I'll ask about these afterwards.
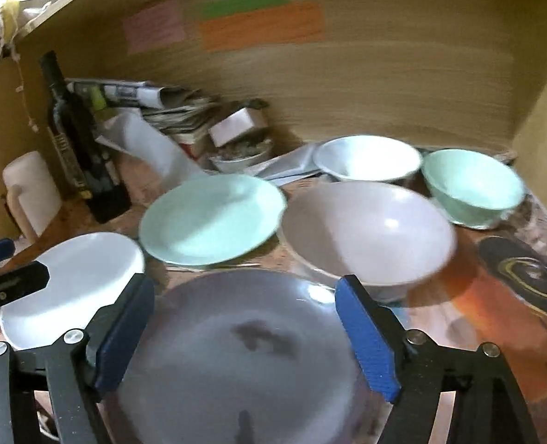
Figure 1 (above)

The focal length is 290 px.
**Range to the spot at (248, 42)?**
Looks like 15.4 inches.

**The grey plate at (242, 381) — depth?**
Estimated at 7.3 inches.

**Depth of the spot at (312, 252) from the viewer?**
10.8 inches or so.

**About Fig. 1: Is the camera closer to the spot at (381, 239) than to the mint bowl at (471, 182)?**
yes

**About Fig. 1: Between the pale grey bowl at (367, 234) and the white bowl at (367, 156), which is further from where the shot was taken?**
The white bowl is more distant.

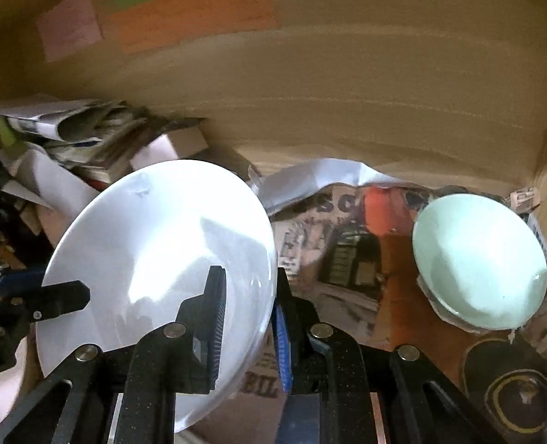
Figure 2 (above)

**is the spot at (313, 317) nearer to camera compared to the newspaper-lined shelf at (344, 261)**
yes

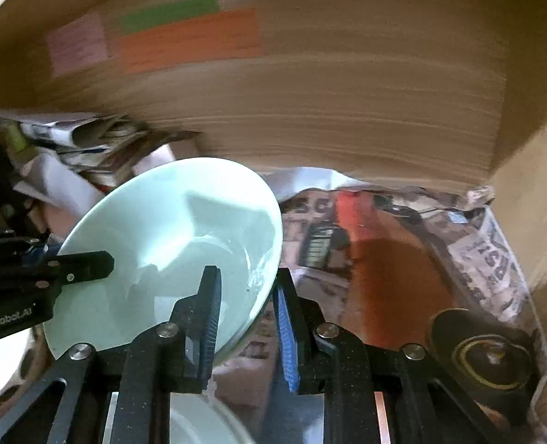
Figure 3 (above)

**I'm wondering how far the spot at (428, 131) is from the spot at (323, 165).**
I'd say 6.3 inches.

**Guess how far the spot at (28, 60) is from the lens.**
Approximately 12.8 inches.

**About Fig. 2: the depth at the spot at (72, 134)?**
I'd say 10.7 inches.

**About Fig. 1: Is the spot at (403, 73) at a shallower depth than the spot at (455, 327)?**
no

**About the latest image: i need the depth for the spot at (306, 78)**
I'd say 12.9 inches.

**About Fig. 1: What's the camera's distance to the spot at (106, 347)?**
Maybe 2.5 inches.

